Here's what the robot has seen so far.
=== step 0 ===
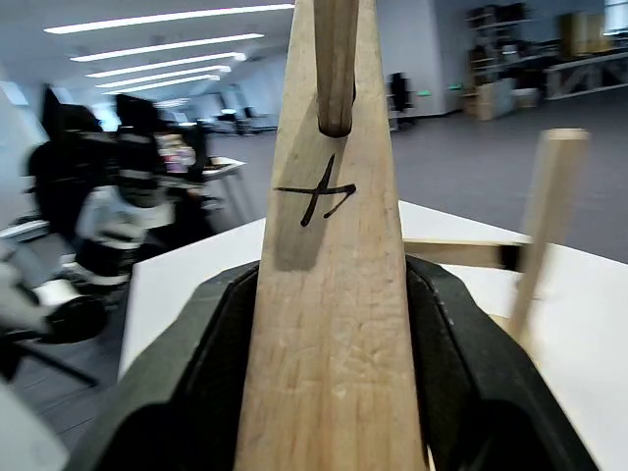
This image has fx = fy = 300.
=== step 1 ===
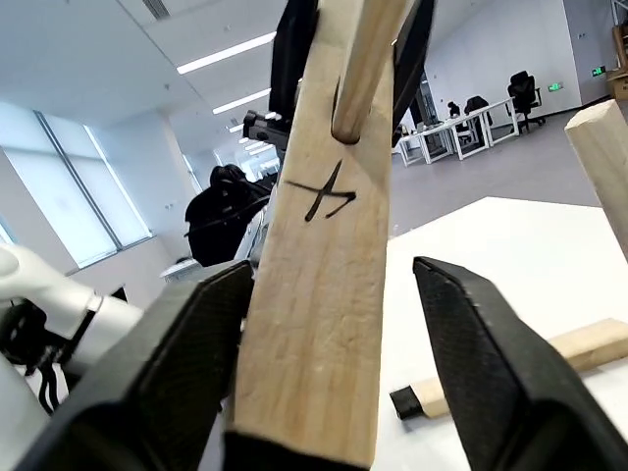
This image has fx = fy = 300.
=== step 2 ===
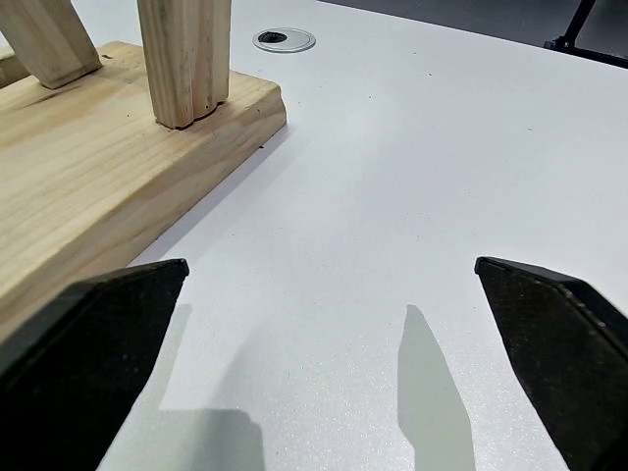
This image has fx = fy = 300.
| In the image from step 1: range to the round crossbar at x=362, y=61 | 83 mm |
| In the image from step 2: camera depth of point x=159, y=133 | 155 mm |
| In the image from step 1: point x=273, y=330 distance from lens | 81 mm |
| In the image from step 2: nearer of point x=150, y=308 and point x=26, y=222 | point x=150, y=308 |
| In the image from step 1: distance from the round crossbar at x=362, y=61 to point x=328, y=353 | 81 mm |
